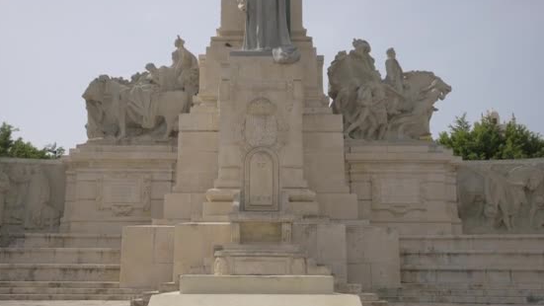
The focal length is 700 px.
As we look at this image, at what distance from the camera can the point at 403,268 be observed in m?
15.8

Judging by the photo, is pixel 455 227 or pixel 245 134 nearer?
pixel 245 134

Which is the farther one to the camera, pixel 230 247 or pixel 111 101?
pixel 111 101

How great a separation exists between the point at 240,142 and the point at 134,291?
4.21 meters

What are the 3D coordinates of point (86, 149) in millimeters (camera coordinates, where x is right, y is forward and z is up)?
(-5621, 21108, 105)

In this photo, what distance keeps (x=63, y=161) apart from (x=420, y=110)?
36.9ft

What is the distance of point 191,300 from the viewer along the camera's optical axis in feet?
24.9

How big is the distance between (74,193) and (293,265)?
9915mm

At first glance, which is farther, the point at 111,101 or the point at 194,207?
the point at 111,101

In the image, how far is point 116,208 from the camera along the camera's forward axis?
67.7 ft

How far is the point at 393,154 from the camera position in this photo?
2056 centimetres

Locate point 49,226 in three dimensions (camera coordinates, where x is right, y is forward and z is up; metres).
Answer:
(-6.93, 21.71, -2.29)

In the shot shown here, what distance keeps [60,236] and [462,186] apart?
40.2ft

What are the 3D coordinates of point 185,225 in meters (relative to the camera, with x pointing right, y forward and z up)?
(-1.87, 15.06, -1.57)

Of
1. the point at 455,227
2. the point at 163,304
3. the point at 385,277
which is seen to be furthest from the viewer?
the point at 455,227

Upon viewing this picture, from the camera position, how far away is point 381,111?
70.6 feet

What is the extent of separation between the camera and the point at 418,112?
2210 cm

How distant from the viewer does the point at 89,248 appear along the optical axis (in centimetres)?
1712

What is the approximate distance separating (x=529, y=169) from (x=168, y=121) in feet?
37.2

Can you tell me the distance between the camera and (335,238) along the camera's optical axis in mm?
15001

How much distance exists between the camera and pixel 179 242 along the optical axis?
49.1 feet

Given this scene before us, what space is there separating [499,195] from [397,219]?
3.82 m

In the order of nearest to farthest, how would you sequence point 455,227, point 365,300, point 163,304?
1. point 163,304
2. point 365,300
3. point 455,227
